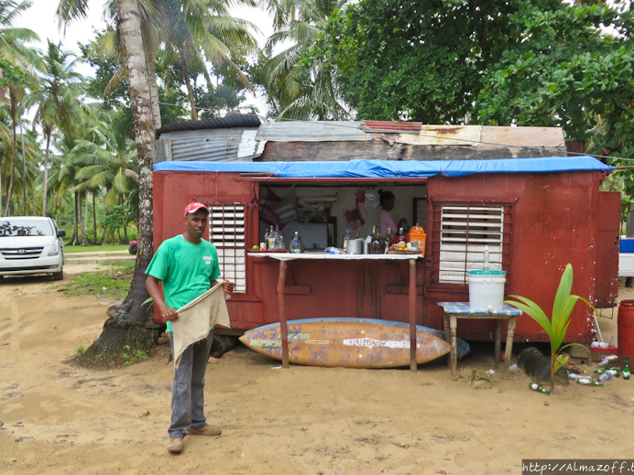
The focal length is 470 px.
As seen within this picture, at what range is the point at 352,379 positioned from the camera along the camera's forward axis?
5317 millimetres

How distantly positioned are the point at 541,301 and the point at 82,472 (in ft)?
16.3

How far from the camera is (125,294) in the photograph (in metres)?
11.0

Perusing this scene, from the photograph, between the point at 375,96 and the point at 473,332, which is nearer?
the point at 473,332

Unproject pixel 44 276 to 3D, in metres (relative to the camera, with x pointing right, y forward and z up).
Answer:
(-8.27, 14.56, -1.20)

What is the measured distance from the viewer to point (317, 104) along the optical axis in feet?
57.7

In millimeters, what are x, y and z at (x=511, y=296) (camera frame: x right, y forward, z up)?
(2231, 5299, -672)

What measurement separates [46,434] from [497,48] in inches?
417

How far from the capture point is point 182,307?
3575 millimetres

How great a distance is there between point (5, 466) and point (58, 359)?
3103 mm

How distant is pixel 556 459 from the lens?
11.2ft

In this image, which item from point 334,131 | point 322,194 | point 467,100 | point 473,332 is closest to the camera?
point 473,332

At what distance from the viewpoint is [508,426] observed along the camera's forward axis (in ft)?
13.2

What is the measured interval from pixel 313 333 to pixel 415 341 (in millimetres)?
1283

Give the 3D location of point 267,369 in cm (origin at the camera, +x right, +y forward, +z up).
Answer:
(-61, 578, -162)

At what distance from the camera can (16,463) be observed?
3556 mm

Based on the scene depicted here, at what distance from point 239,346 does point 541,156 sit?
480 centimetres

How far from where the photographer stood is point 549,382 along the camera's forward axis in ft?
16.0

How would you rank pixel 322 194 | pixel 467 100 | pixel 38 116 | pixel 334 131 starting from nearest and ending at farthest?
pixel 334 131, pixel 322 194, pixel 467 100, pixel 38 116

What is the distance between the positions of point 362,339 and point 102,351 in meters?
3.38

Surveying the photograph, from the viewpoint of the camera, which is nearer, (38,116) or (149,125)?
(149,125)

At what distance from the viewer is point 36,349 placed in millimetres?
6926

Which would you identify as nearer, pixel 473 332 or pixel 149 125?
pixel 473 332
